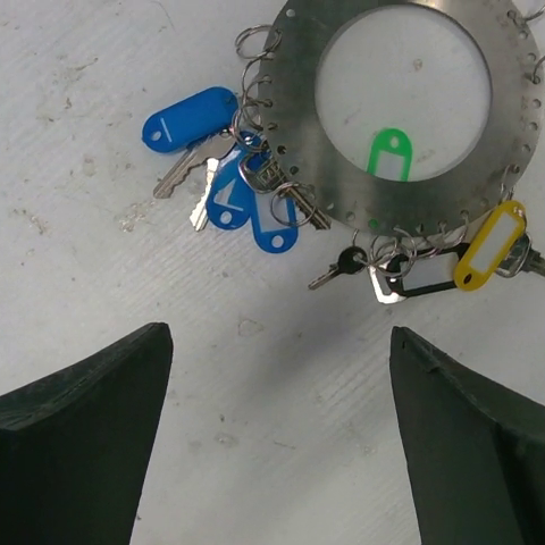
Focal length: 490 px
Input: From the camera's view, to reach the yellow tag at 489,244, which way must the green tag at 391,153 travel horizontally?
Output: Right
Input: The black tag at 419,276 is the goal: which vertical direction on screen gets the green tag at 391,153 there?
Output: Down
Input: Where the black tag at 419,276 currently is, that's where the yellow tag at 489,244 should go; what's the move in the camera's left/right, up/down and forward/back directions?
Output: Left 3.1 cm; down 1.5 cm; forward 1.0 cm
